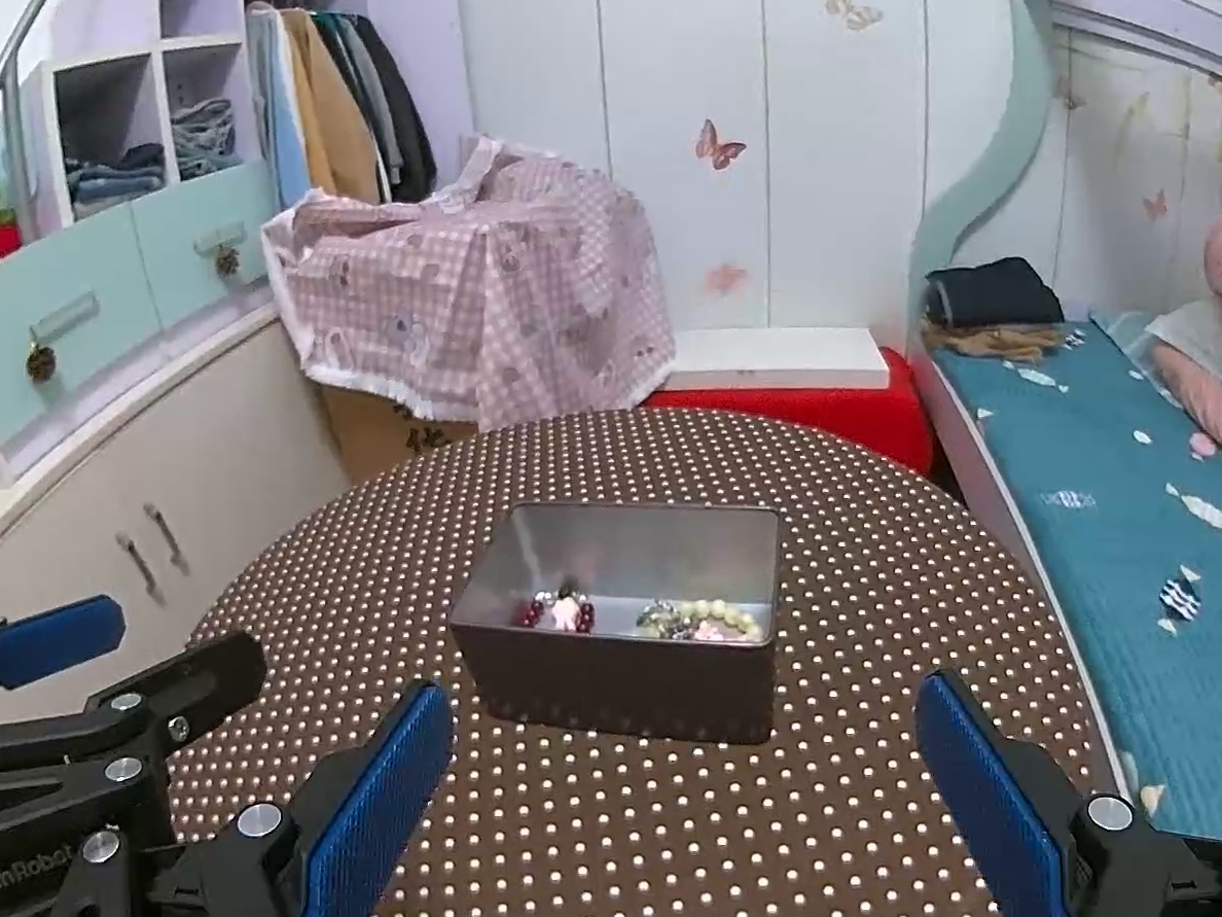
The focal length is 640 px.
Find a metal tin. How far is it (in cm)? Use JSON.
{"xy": [611, 678], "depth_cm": 26.7}
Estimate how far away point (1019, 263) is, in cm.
130.9
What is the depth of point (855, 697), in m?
0.298
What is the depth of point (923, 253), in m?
1.457
